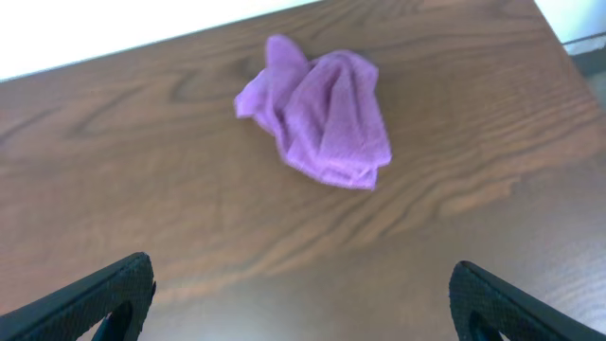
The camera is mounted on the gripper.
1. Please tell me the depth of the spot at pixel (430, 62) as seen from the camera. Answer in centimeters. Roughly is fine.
43 cm.
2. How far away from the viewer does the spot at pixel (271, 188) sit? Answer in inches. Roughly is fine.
Somewhere near 15 in.
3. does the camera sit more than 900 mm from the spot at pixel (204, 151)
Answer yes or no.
No
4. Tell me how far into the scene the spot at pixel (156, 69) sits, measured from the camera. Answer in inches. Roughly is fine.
Its depth is about 17 in.
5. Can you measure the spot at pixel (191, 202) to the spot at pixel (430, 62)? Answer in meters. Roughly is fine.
About 0.37 m, straight-line.
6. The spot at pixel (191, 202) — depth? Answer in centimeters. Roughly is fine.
It's about 38 cm away.
